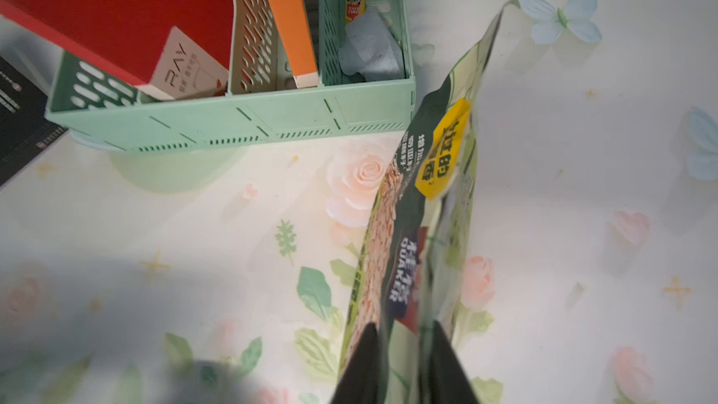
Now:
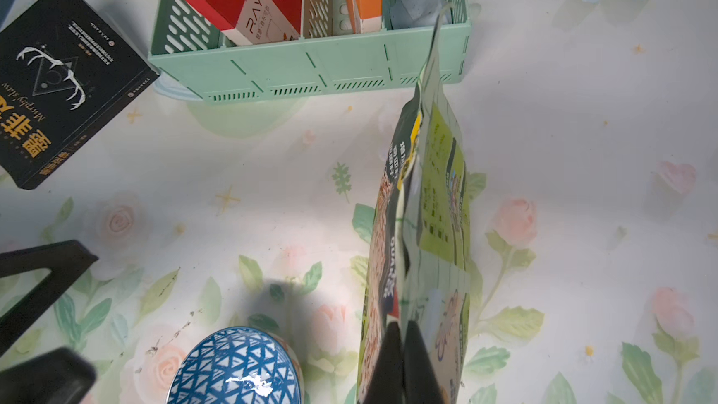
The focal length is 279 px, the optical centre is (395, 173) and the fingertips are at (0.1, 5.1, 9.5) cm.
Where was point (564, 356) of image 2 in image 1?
out of view
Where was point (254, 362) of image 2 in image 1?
out of view
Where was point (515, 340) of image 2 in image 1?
out of view
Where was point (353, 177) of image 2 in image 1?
[299, 237]
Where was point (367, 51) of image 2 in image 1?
[307, 104]
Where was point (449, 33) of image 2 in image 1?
[393, 89]
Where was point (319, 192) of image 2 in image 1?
[260, 254]
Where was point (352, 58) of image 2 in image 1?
[291, 111]
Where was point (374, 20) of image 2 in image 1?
[309, 76]
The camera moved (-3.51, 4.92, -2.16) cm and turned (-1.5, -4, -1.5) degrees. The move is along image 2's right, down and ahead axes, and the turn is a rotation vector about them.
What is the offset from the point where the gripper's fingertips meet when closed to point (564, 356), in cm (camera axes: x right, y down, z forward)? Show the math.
Same point in image 1: out of view, so can't triangulate
Estimated depth ≈ 27.0 cm
Right of the camera ≈ 16.4 cm
Down from the camera ≈ 16.5 cm
From the fingertips = (right, down, depth) - fingertips = (16.4, 16.5, 27.0) - (0.1, 5.1, 9.5) = (16.3, 11.4, 17.5) cm
Would the fingertips close on that exact spot? no
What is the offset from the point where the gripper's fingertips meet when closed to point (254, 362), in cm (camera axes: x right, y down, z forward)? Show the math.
Same point in image 1: out of view, so can't triangulate
Estimated depth ≈ 28.2 cm
Right of the camera ≈ -14.3 cm
Down from the camera ≈ 17.8 cm
From the fingertips = (right, down, depth) - fingertips = (-14.3, 17.8, 28.2) - (0.1, 5.1, 9.5) = (-14.4, 12.7, 18.7) cm
Would the fingertips close on that exact spot? no
